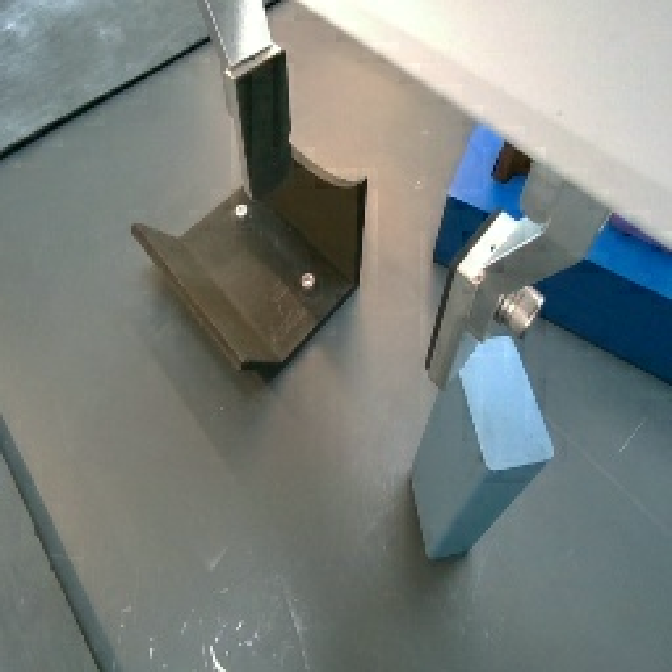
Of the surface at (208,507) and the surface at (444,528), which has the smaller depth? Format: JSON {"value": "surface at (444,528)"}
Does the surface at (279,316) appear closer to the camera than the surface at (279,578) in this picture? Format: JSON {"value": false}
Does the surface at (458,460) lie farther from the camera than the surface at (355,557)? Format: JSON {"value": false}
